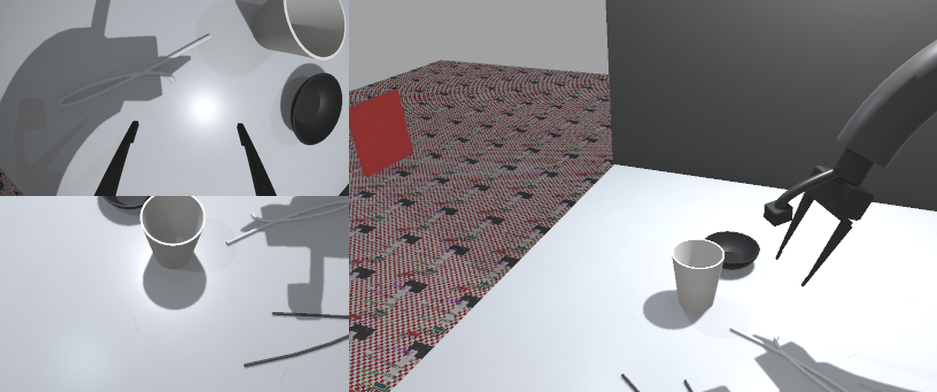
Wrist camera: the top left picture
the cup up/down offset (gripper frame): up 5.9 centimeters
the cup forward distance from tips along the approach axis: 12.4 centimeters
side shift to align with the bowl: right 21.8 centimeters
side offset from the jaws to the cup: right 15.3 centimeters
